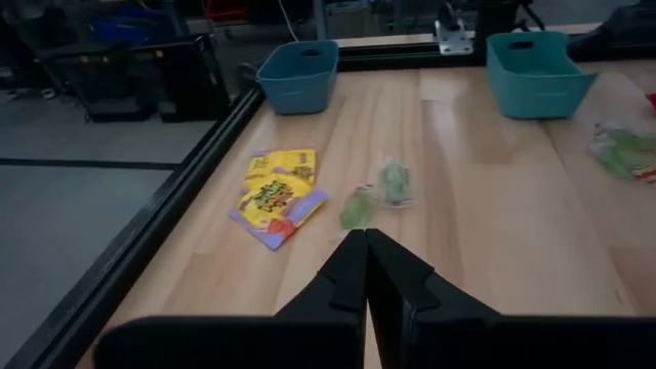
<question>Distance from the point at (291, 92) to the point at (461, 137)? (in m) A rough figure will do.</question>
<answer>0.23 m.</answer>
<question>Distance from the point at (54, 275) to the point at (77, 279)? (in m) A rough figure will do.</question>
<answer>0.13 m.</answer>
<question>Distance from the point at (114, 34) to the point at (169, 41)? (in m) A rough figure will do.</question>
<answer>0.89 m.</answer>
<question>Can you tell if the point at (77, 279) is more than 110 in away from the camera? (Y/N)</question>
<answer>N.</answer>
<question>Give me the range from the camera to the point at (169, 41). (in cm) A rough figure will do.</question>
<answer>211 cm.</answer>
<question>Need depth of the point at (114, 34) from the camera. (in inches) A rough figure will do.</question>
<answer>103 in.</answer>
